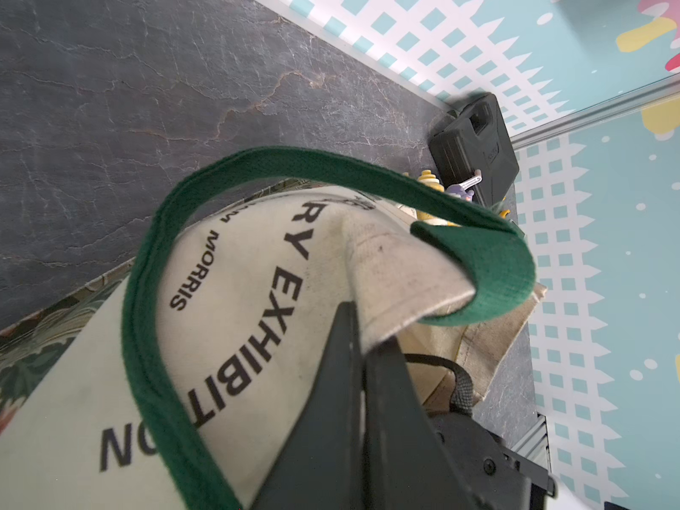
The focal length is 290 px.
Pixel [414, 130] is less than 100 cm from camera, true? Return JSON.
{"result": true}
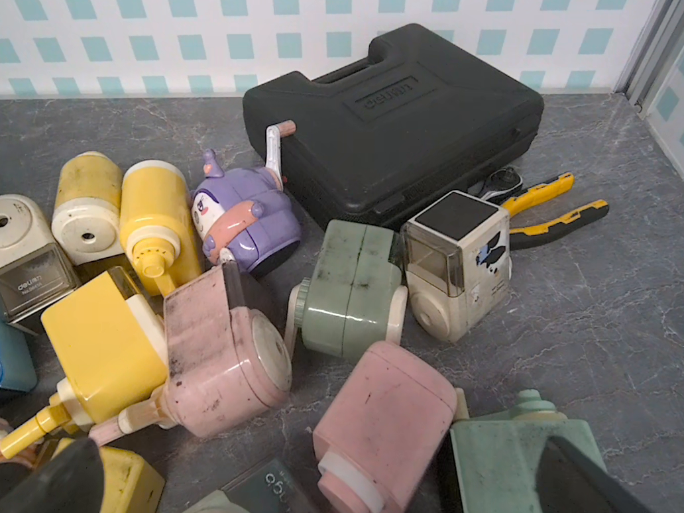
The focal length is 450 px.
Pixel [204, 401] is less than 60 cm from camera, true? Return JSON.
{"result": true}
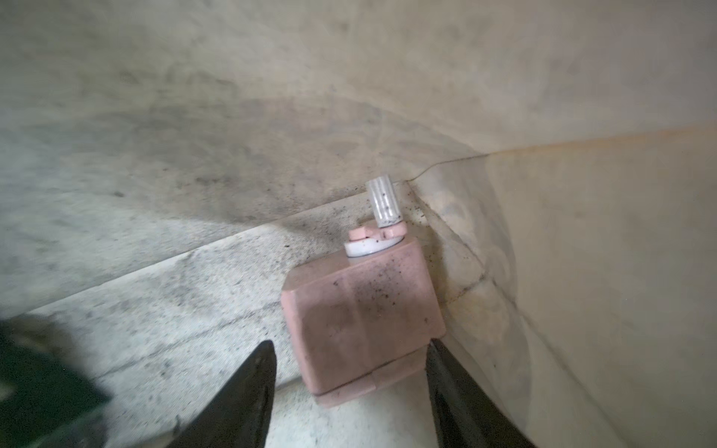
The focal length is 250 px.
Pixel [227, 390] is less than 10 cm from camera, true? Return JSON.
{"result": true}
